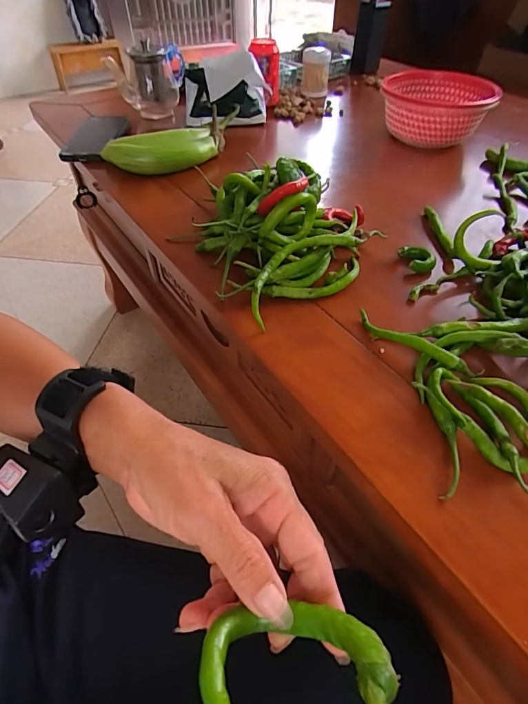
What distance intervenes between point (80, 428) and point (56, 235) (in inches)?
55.44

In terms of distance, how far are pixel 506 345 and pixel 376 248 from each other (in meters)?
0.20

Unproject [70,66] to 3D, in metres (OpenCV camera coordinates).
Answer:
(-1.069, -1.580, 2.144)

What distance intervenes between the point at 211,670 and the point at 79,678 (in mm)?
208

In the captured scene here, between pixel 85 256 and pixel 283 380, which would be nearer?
pixel 283 380

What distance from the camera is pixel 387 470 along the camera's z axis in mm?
275

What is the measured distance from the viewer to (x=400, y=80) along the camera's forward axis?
2.225 ft

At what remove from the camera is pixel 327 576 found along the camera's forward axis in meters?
0.18

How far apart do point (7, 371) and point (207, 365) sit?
0.38 metres

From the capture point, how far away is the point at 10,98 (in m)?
2.06

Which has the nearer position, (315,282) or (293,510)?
(293,510)

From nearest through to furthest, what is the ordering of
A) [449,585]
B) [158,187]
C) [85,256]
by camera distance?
[449,585] → [158,187] → [85,256]

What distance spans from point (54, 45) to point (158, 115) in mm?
2134

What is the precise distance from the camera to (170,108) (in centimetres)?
71.6

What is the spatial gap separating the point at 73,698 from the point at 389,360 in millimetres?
353

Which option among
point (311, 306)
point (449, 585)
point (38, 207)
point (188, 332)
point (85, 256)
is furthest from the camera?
point (38, 207)

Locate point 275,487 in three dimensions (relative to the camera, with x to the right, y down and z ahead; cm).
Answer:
(0.6, 6.8, 19.3)

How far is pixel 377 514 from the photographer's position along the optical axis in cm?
41.3

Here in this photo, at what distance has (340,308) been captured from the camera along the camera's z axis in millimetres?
383

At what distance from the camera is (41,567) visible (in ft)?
1.05

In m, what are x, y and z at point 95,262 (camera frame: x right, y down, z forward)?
(-0.563, -0.301, 1.296)

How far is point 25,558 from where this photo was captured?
12.79 inches

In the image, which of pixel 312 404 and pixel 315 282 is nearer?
pixel 312 404
